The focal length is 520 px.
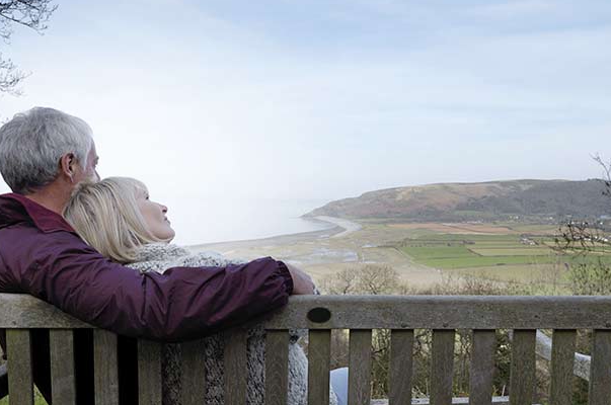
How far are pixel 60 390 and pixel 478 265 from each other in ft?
22.5

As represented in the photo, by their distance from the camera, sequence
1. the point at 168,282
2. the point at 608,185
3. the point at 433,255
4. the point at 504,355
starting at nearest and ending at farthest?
the point at 168,282 → the point at 504,355 → the point at 608,185 → the point at 433,255

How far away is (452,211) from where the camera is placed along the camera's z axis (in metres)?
11.3

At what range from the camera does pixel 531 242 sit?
7.89 m

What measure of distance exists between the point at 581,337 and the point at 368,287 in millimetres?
2348

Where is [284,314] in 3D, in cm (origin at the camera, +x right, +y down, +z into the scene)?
(-5, 28, 130)

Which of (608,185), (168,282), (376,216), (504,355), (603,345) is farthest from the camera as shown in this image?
(376,216)

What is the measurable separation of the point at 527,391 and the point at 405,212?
33.5 feet

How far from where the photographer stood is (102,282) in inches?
46.2

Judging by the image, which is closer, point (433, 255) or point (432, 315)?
point (432, 315)

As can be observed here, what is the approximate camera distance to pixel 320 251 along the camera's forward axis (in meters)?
7.32

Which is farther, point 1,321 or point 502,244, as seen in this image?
point 502,244

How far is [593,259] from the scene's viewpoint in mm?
6555

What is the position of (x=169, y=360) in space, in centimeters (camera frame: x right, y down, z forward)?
(-36, 42, 138)

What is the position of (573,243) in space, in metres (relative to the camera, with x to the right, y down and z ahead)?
(3.41, 0.52, 6.68)

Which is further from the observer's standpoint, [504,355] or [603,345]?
[504,355]

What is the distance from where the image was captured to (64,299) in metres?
1.20

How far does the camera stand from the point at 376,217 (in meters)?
11.3

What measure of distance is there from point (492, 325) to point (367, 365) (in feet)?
1.12

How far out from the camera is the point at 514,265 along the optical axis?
24.6 feet

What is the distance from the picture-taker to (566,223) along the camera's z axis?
672 centimetres

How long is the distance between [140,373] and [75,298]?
0.28 metres

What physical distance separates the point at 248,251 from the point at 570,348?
12.6 feet
